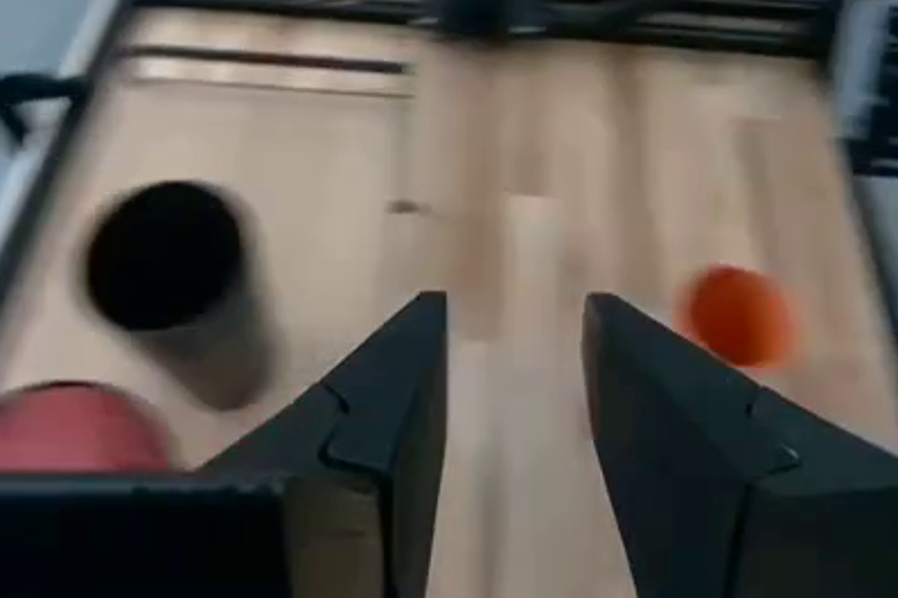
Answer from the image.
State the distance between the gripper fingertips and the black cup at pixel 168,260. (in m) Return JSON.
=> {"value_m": 0.283}
